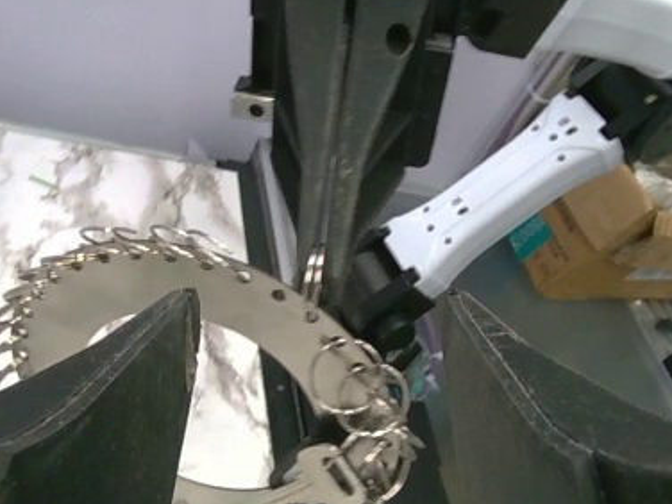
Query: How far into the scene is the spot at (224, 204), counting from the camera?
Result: ~763 millimeters
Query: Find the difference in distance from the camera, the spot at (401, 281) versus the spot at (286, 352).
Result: ~346 millimeters
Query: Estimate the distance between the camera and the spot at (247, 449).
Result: ~583 millimeters
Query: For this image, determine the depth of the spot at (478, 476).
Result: ~111 millimeters
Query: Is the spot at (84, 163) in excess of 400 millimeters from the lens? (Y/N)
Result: Y
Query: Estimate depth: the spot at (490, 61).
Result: ~825 millimeters
